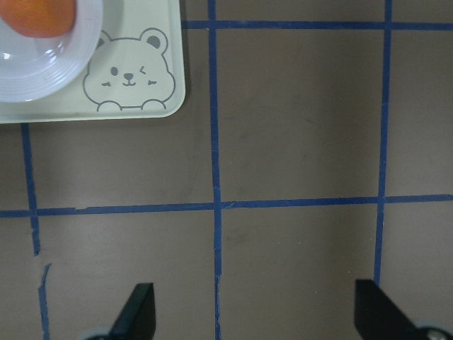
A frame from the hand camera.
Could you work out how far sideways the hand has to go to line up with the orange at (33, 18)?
It's 8.5 inches to the left.
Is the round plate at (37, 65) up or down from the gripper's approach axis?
The gripper should go up.
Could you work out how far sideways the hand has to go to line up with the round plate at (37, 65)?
It's 9.9 inches to the left.
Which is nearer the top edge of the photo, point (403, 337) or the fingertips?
The fingertips are nearer the top of the photo than point (403, 337).
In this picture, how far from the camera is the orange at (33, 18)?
I'd estimate 13.5 inches.
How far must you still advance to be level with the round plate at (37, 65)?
10.5 inches.
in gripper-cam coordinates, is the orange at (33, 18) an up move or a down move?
It's up.
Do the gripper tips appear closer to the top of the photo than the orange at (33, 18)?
No.
